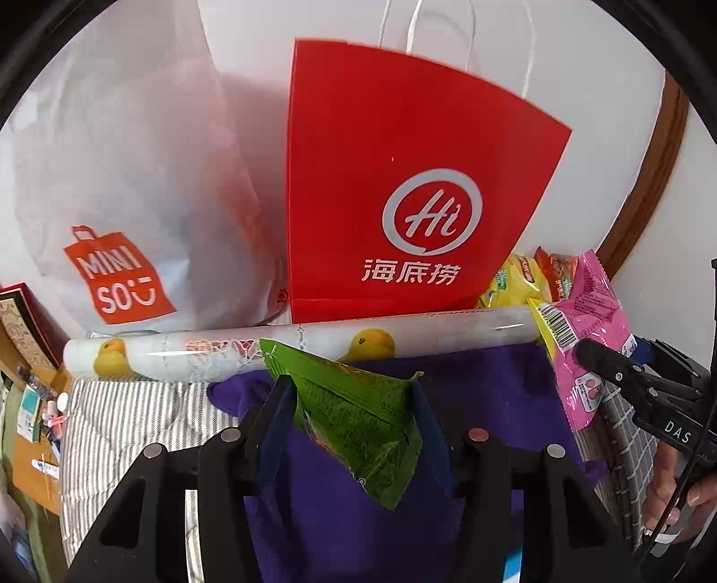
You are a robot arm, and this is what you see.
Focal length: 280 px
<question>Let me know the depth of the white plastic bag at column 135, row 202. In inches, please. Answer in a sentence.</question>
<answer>The white plastic bag at column 135, row 202 is at a depth of 4.4 in.</answer>
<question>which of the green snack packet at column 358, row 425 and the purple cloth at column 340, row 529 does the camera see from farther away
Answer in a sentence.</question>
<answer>Checking the green snack packet at column 358, row 425 against the purple cloth at column 340, row 529, the farther from the camera turns out to be the purple cloth.</answer>
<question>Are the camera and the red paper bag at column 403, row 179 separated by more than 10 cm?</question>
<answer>Yes.</answer>
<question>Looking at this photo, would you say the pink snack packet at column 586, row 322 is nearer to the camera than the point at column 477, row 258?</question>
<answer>Yes.</answer>
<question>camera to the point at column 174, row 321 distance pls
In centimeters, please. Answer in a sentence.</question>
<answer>The camera is separated from the point at column 174, row 321 by 19.6 cm.</answer>
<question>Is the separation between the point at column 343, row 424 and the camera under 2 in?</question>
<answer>No.</answer>
